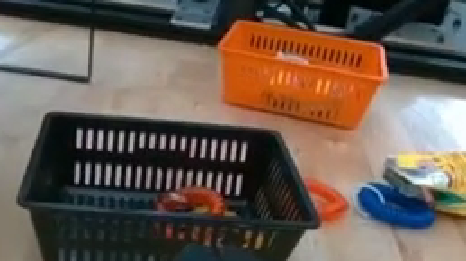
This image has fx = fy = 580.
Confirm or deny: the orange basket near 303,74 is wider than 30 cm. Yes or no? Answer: no
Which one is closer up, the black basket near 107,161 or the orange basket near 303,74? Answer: the black basket
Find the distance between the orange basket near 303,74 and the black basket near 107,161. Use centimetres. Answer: about 23.1 cm
